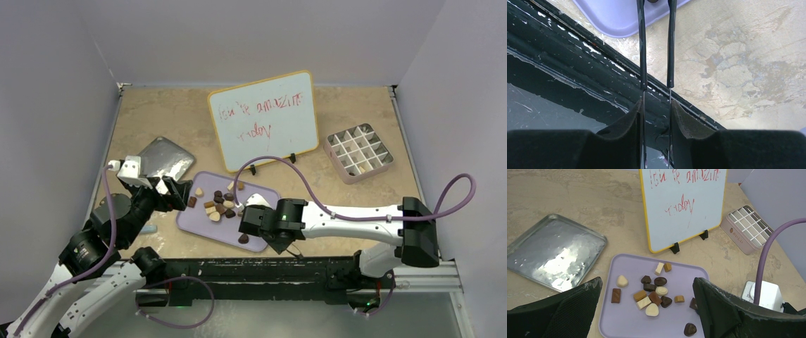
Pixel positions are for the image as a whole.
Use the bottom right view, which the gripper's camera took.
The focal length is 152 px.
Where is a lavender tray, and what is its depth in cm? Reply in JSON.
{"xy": [623, 324], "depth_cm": 36.0}
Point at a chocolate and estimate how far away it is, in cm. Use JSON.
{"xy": [651, 295], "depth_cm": 39.5}
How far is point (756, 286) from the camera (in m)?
0.20
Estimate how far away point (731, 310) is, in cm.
8.3
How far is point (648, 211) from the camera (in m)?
0.39
